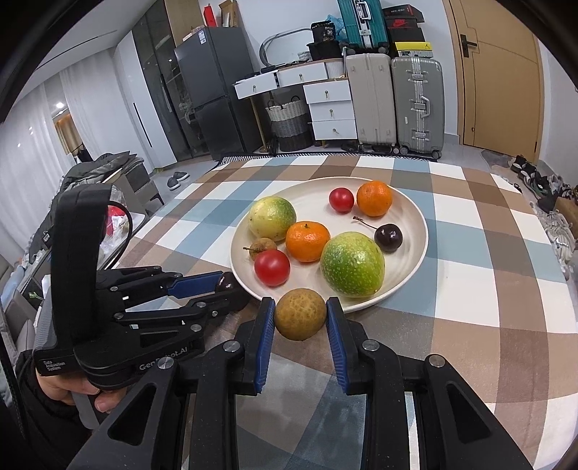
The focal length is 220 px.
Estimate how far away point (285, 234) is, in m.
0.252
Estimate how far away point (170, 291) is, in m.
0.171
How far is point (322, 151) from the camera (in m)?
2.064
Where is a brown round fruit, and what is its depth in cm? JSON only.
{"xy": [300, 313], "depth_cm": 11.2}
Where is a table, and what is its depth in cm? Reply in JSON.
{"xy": [470, 253], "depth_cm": 19.8}
